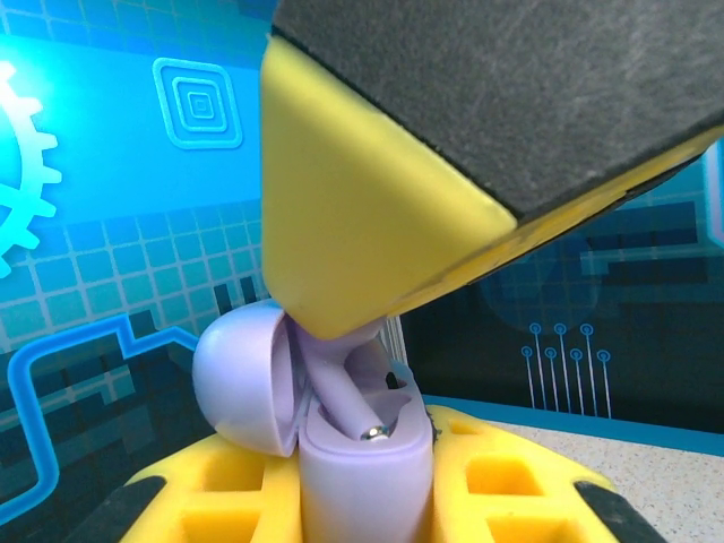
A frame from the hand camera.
[request] Would the lid be on the left or right hand side of a person looking over the camera's shoulder?
[reply] left
[request] Suppose the image is mirrored across its vertical midline. Is the lid then right or left of centre?
[reply] right
